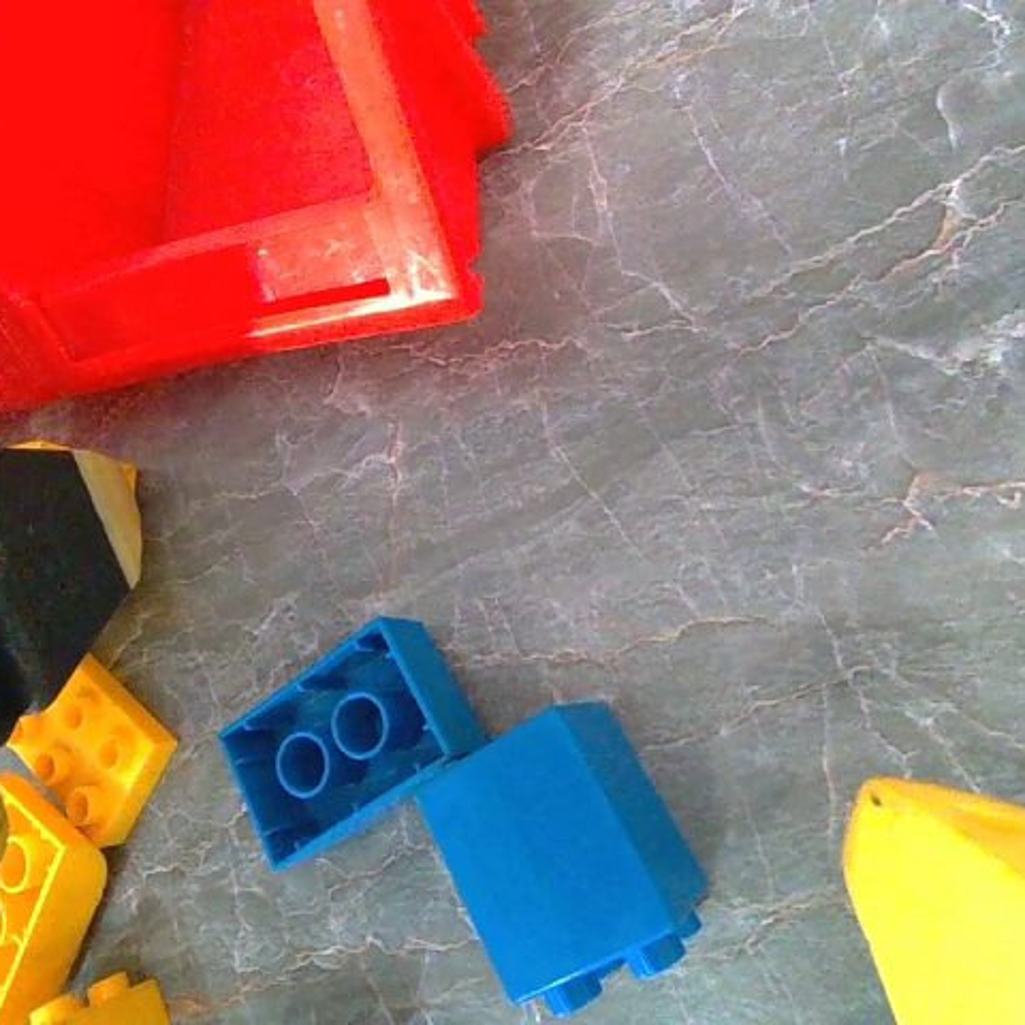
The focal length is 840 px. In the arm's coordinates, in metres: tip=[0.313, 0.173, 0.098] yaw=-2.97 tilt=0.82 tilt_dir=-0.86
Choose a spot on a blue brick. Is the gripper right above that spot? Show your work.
Blue brick: at (579, 880)
Spot straight below the gripper: (576, 780)
Offset right in the image ≈ 0.000 m
Offset up in the image ≈ -0.015 m
Image right, in the arm's axes = (cos(yaw), sin(yaw)) = (cos(-2.97), sin(-2.97)) = (-0.985, -0.171)
Image up, in the arm's axes = (-sin(yaw), cos(yaw)) = (0.171, -0.985)
Move = offset right × image right + offset up × image up = 0.000 × (-0.985, -0.171) + (-0.015) × (0.171, -0.985) = (-0.003, 0.015) m
Target = tip + move = (0.313, 0.173) + (-0.003, 0.015) = (0.310, 0.188) m
Distance to move = √((-0.003)² + 0.015²) = 0.015 m
Lined up (within 0.02 m)? 0.015 < 0.02, so yes
